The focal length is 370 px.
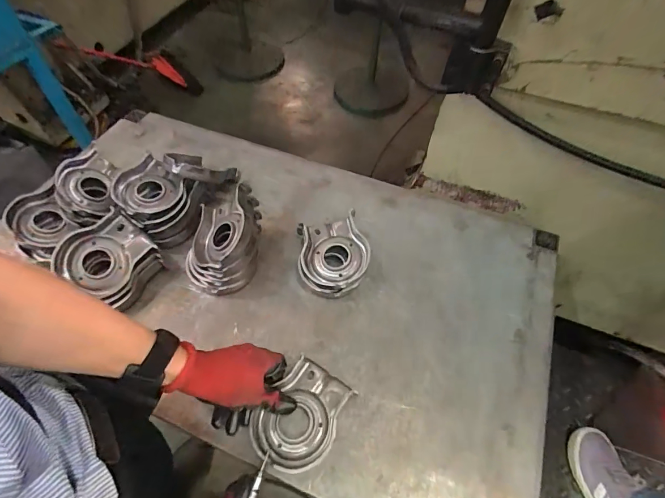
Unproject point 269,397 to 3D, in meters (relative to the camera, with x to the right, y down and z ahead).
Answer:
(-0.073, 0.174, 0.431)

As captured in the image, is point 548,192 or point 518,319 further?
point 548,192

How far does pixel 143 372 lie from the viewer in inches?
13.55

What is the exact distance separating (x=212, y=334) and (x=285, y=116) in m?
2.156

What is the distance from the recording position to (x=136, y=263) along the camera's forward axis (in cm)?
54.4

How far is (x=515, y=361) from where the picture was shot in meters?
0.513

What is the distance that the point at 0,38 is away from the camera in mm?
1037

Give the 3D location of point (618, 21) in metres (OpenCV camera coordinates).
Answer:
(0.313, -0.250, 0.404)

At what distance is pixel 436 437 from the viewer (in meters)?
0.459

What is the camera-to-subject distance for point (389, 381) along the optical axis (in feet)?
1.633

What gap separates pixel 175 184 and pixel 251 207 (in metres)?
0.146

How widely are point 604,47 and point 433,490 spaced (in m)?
0.553

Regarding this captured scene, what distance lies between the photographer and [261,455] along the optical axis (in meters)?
0.423

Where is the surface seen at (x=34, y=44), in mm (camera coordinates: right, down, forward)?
(-874, -598, 1082)

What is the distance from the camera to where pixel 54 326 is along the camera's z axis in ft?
0.995

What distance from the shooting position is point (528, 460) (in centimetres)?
44.3

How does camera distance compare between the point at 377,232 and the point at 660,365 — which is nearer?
the point at 377,232

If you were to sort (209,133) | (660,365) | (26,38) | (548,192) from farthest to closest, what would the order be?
1. (26,38)
2. (660,365)
3. (209,133)
4. (548,192)

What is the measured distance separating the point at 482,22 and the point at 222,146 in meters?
0.514

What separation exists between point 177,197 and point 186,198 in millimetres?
24

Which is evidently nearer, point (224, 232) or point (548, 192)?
point (224, 232)

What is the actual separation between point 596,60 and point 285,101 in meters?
2.104

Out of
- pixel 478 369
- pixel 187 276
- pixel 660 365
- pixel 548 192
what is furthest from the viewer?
pixel 660 365
